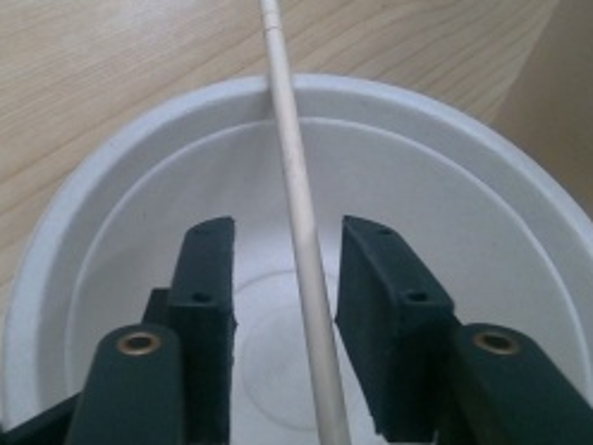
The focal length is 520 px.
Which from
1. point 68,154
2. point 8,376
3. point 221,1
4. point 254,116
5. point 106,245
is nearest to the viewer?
point 8,376

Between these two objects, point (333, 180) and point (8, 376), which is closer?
point (8, 376)

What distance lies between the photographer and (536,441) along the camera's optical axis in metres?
0.056

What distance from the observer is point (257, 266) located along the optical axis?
158 mm

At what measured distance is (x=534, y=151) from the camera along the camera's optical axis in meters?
0.156

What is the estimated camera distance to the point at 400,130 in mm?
143

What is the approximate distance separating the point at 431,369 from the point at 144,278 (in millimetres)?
80

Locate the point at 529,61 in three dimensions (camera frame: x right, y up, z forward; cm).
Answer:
(6.5, 4.5, 15.5)

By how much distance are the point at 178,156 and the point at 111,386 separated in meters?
0.079

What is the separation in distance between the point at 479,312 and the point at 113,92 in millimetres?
141

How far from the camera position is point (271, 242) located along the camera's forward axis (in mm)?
159

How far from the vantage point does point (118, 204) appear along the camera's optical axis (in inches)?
4.67

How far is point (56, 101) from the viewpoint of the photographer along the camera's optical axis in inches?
6.98

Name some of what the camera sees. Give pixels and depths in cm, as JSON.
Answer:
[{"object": "white bowl", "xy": [87, 221], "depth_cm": 11.1}, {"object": "wooden stick", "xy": [300, 202], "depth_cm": 9.6}]

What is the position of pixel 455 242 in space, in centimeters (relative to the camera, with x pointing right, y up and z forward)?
(4.3, -0.6, 14.7)

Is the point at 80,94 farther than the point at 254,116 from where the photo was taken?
Yes

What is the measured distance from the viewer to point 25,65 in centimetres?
18.2

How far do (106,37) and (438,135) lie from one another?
0.133 m
